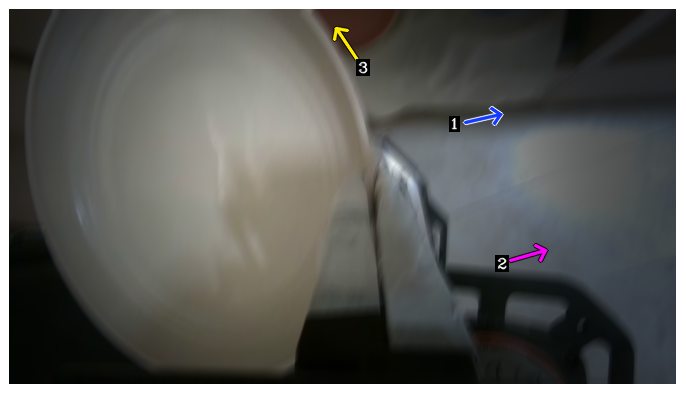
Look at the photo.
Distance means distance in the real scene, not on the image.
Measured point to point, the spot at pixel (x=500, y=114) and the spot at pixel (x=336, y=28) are 24.0 inches apart.
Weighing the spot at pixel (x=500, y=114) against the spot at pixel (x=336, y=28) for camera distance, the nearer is the spot at pixel (x=336, y=28).
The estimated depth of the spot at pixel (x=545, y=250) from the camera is 39.3 inches.
